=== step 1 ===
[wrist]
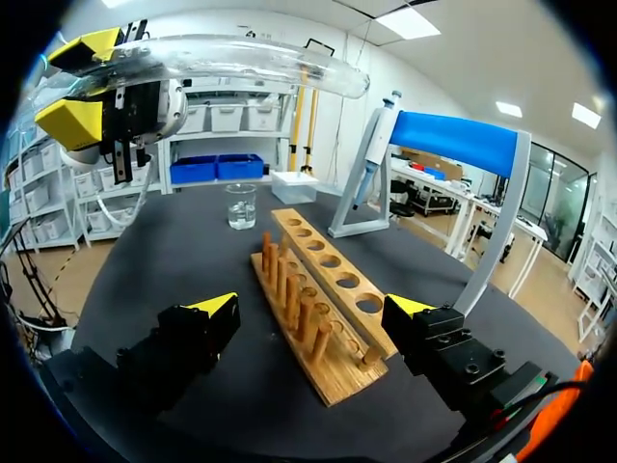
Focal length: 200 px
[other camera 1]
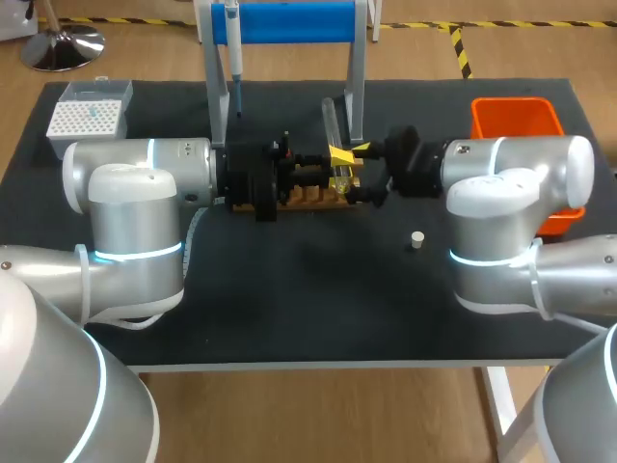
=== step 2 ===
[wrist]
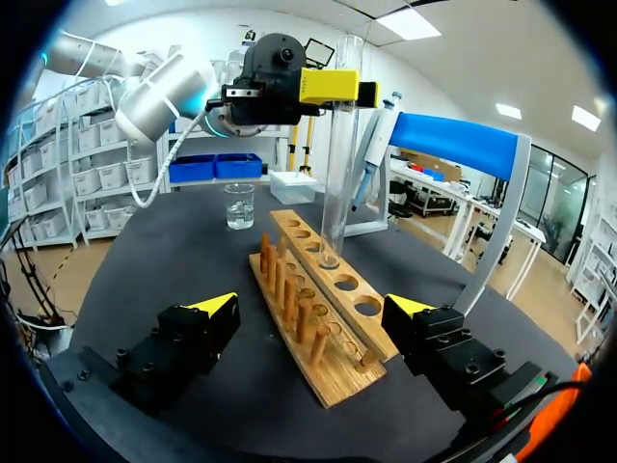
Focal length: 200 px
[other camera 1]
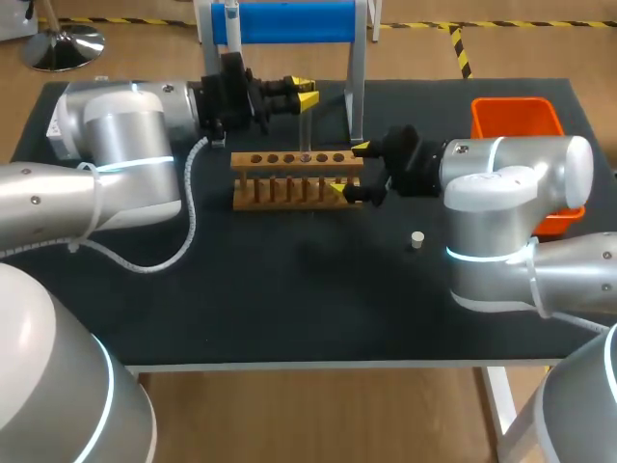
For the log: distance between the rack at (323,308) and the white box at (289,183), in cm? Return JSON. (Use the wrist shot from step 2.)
{"value_cm": 38.2}
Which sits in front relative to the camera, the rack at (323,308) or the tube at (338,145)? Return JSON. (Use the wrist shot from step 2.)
{"value": "tube"}
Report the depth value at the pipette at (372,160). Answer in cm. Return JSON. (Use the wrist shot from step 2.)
{"value_cm": 31.5}
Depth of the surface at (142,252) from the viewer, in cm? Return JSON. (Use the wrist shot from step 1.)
{"value_cm": 28.1}
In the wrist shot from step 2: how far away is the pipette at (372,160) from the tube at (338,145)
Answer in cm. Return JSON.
{"value_cm": 19.5}
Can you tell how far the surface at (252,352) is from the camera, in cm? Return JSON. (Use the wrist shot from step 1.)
{"value_cm": 17.3}
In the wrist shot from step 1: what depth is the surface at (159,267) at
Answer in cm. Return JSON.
{"value_cm": 25.8}
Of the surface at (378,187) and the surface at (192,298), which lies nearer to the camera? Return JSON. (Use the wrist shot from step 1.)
{"value": "surface at (192,298)"}
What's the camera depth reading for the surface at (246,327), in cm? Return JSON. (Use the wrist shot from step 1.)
{"value_cm": 20.1}
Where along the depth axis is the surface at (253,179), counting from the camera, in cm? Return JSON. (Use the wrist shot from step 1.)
{"value_cm": 173.0}
